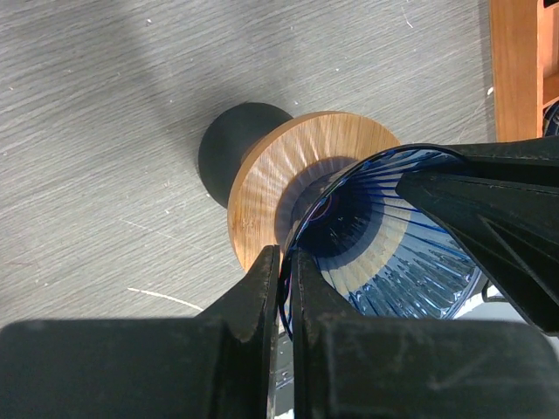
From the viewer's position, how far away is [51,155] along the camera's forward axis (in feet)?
0.850

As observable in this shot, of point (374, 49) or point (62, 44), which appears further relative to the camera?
point (374, 49)

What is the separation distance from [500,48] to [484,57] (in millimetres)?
15

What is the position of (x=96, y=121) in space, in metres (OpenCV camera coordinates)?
(-0.126, -0.060, 0.261)

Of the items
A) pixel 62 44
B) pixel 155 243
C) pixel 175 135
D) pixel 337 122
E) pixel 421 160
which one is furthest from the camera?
pixel 155 243

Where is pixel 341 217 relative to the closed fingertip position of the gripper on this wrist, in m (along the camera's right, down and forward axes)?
(0.031, -0.015, 0.045)

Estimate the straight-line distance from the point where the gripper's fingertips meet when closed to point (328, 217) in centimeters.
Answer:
5.5

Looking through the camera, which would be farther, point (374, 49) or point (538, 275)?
point (374, 49)

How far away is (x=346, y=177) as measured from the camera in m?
0.132

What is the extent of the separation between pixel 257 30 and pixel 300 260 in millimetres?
216

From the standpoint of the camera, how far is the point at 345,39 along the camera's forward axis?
0.305m

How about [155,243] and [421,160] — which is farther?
[155,243]

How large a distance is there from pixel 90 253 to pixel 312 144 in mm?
212

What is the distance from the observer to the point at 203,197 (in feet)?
1.014

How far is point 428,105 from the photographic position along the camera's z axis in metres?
0.356

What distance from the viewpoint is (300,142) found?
6.47 inches

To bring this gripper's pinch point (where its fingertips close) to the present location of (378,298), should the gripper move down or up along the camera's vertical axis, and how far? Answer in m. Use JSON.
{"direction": "down", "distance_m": 0.024}

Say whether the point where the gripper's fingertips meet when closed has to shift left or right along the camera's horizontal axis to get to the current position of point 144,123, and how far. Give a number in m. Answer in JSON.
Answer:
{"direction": "left", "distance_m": 0.098}

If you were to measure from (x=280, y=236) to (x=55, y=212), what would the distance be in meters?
0.188

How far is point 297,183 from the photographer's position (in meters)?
0.171

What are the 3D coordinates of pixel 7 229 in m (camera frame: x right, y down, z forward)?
(-0.190, 0.014, 0.265)

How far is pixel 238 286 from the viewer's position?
101 millimetres

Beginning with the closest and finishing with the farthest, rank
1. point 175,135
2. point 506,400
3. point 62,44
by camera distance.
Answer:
point 506,400
point 62,44
point 175,135

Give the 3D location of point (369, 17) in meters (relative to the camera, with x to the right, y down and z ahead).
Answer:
(0.074, -0.156, 0.305)

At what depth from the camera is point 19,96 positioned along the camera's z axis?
241 millimetres

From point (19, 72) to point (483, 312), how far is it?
0.546 metres

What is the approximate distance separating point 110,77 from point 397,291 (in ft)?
0.743
